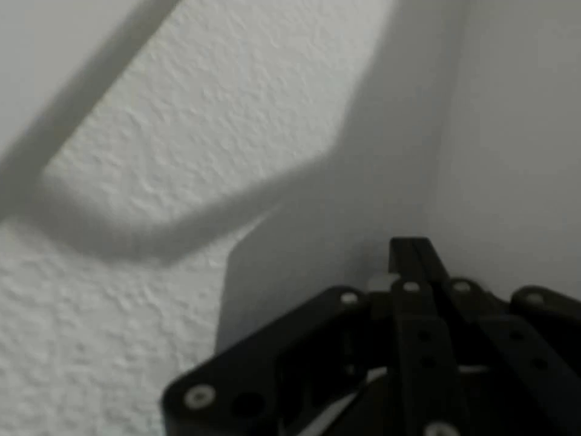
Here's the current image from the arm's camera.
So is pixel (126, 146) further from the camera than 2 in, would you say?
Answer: Yes
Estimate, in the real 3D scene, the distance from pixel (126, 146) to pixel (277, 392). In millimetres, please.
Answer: 64 mm
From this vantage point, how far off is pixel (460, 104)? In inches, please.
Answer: 8.6 in
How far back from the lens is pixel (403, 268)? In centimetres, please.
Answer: 14.0 cm
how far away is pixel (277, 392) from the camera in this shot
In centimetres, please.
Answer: 9.1 cm
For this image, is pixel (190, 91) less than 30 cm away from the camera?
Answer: Yes
